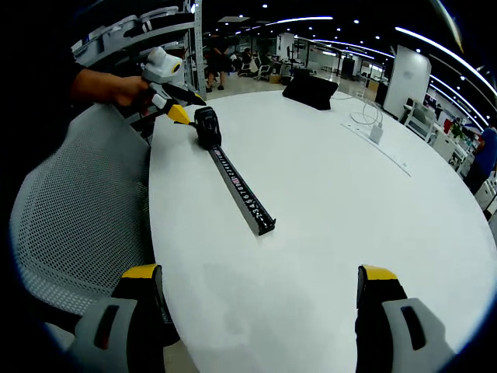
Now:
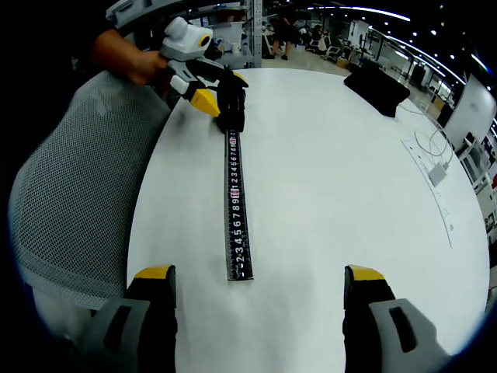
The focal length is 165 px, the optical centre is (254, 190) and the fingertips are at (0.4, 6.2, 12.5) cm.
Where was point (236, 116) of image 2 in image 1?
[211, 134]
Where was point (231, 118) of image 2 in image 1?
[208, 137]
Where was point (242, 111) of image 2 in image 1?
[215, 127]
